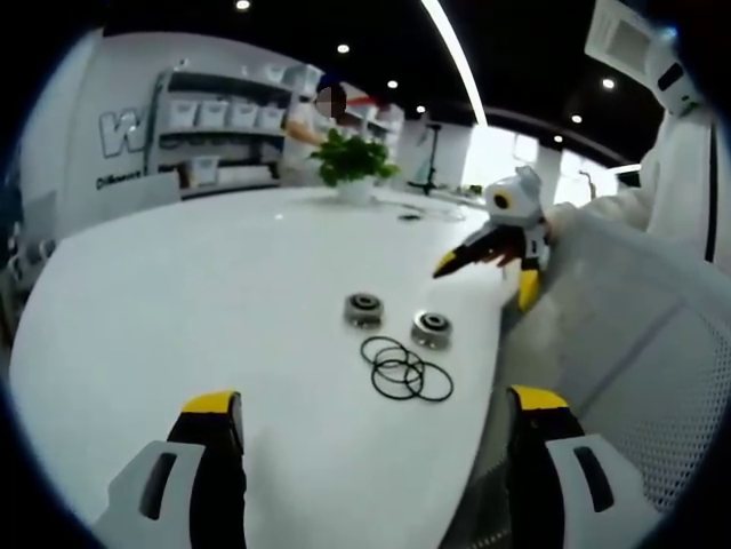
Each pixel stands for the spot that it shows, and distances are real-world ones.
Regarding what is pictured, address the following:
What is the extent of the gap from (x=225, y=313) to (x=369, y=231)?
1.405 ft

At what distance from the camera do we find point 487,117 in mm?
3804

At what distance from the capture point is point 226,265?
1.049ft

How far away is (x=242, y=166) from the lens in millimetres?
2140

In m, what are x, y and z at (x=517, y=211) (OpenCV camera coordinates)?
(0.191, -0.092, 0.267)

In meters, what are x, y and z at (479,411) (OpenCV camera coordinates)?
(0.086, 0.103, 0.160)

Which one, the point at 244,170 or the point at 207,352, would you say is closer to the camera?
the point at 207,352

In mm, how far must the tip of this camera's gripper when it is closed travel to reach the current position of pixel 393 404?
59

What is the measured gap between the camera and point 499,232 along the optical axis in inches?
12.36

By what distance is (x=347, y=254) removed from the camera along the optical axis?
42.4 cm

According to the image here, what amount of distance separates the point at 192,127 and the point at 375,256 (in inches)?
83.12

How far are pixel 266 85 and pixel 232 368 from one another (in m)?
2.65

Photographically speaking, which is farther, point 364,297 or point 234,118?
point 234,118

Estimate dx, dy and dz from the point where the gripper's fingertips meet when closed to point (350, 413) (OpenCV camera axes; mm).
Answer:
(-18, 32, 35)

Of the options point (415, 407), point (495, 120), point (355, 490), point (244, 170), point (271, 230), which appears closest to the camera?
point (355, 490)

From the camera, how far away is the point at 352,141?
0.82 meters

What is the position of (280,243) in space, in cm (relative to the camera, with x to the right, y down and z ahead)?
(-17.1, -7.3, 43.5)

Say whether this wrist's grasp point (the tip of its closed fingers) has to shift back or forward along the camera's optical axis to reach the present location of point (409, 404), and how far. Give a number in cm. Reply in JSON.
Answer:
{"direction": "forward", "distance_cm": 4.9}

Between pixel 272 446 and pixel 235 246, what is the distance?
1.223 ft

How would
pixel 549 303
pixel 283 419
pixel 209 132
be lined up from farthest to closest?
pixel 209 132
pixel 549 303
pixel 283 419

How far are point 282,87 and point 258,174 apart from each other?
103.0 centimetres

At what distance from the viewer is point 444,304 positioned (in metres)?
0.31

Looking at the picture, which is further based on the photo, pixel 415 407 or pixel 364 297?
pixel 364 297

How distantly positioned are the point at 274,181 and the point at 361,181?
208.9 cm

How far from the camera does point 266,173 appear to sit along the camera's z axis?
2437 millimetres

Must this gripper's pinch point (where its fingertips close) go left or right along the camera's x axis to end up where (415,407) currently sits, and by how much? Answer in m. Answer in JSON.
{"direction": "right", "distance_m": 0.029}

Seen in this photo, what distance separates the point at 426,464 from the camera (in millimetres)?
119
